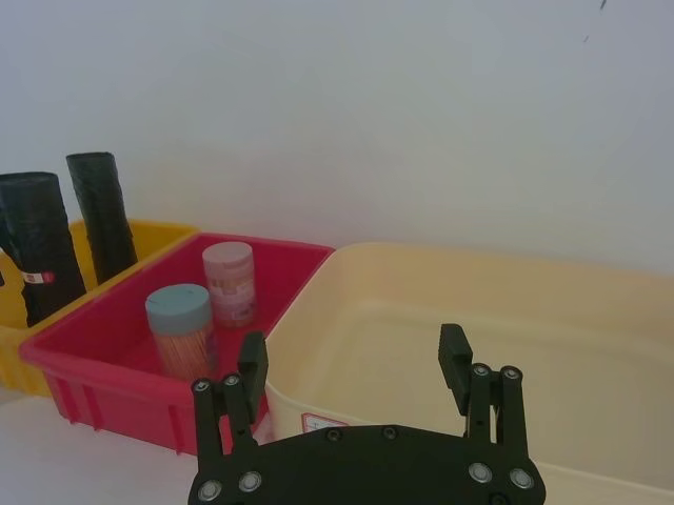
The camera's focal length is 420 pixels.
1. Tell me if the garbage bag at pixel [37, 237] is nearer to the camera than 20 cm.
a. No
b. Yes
a. No
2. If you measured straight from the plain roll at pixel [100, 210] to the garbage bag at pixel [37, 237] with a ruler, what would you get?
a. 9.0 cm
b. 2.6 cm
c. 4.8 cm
a. 9.0 cm
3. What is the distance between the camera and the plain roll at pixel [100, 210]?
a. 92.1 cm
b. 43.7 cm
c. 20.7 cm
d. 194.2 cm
b. 43.7 cm
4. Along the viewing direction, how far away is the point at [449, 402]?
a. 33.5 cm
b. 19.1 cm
a. 33.5 cm
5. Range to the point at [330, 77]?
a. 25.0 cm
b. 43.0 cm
b. 43.0 cm
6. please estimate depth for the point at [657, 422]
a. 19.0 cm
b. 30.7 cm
b. 30.7 cm
